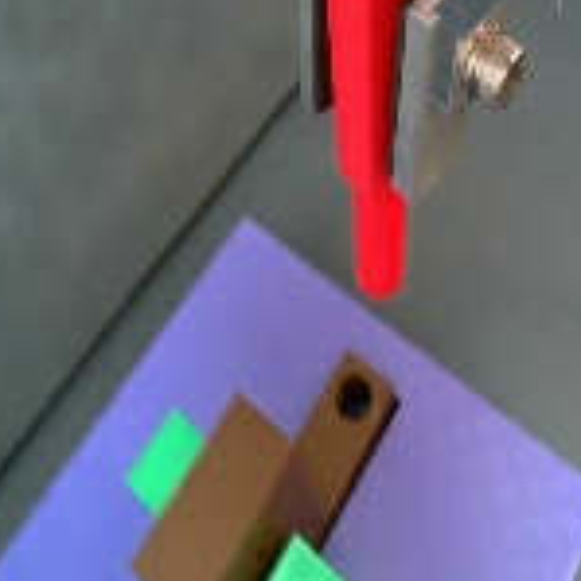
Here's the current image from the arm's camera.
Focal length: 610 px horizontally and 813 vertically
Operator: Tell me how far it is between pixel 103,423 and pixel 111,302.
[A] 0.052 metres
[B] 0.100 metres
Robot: B
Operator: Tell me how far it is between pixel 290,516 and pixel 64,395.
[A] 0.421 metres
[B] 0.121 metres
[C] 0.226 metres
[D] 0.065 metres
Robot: C
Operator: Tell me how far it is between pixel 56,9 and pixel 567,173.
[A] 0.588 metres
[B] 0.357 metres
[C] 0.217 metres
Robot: B
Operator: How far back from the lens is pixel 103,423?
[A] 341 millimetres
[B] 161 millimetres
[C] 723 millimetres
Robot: A
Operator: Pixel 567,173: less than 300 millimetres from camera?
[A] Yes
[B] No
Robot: B
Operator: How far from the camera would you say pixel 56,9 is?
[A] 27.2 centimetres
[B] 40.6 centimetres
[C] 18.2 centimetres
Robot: B
